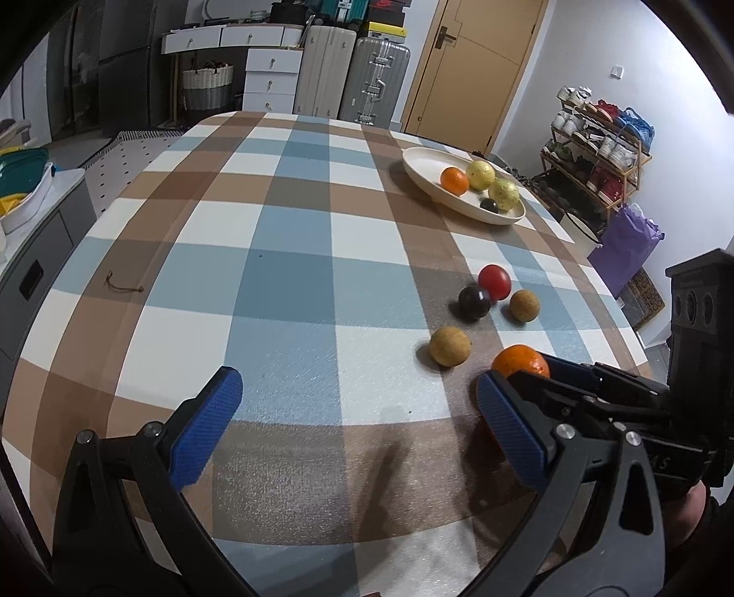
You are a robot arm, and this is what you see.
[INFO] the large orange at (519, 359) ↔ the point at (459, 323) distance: 6.4 cm
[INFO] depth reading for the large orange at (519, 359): 14.8 cm
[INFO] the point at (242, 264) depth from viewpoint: 19.5 cm
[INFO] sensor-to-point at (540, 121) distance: 167.0 cm
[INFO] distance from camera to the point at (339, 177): 32.2 cm
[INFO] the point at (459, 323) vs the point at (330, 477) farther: the point at (459, 323)
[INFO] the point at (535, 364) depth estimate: 14.4 cm
